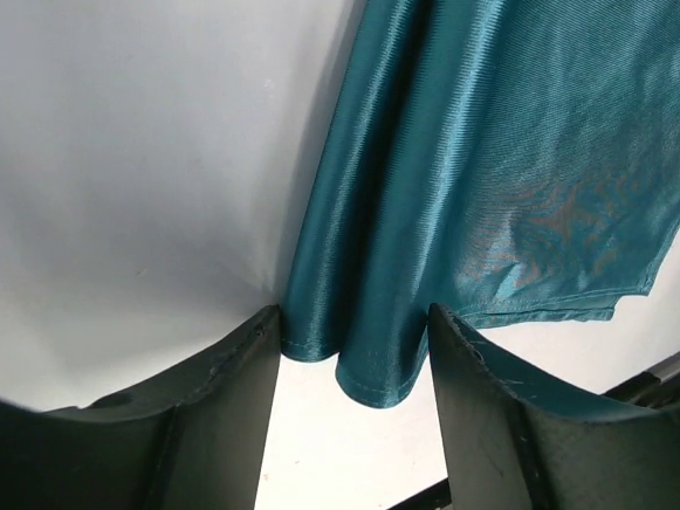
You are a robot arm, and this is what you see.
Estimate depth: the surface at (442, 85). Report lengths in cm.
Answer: Approx. 12 centimeters.
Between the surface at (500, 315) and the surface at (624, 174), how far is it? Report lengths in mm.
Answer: Approx. 89 millimeters.
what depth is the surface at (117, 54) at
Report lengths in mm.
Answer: Approx. 93 millimeters.
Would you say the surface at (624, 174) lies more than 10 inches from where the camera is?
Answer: No.
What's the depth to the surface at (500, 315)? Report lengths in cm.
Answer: Approx. 21 centimeters.
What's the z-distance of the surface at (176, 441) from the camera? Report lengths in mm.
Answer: Approx. 69 millimeters.
